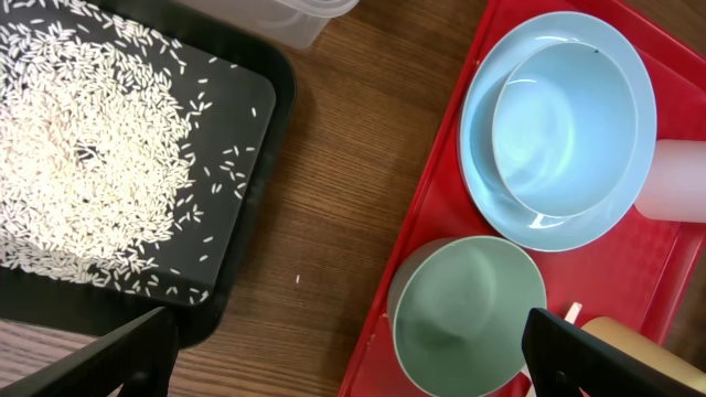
How far forward, along the gripper's axis, is the black tray located at [84, 309] from the tips of the jaws (mm)? No need to be exact. Don't use digits.
Answer:
ninety millimetres
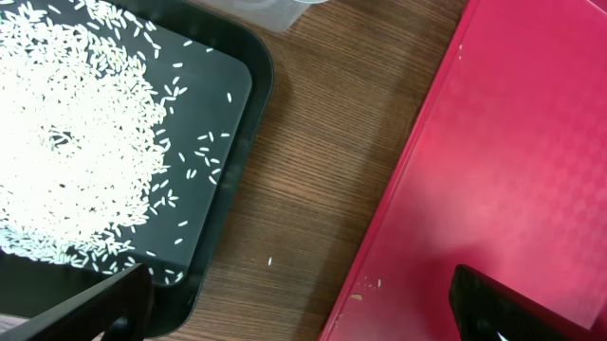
How far forward, along the gripper's axis, is the shallow black rectangular tray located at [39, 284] from the tips of the jaws (mm)? No need to be exact. Don't use digits.
Answer:
sixty-six millimetres
